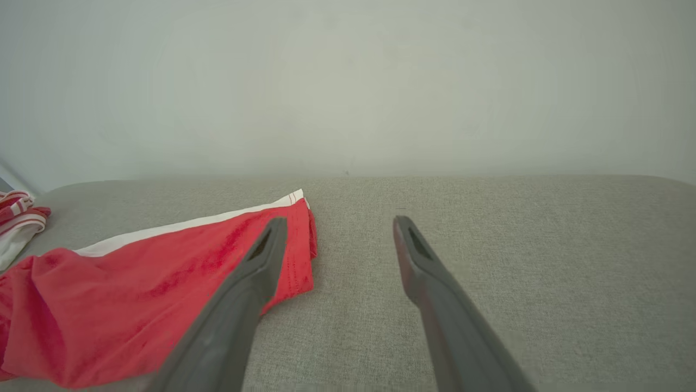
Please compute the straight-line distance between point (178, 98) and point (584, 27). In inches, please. 24.1 inches.
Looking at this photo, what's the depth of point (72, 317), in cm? 18.3 centimetres.
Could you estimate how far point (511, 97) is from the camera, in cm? 37.4 centimetres.
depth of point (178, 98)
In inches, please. 18.6 inches.
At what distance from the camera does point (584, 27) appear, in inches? 12.1 inches.
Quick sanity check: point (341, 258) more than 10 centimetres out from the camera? Yep.
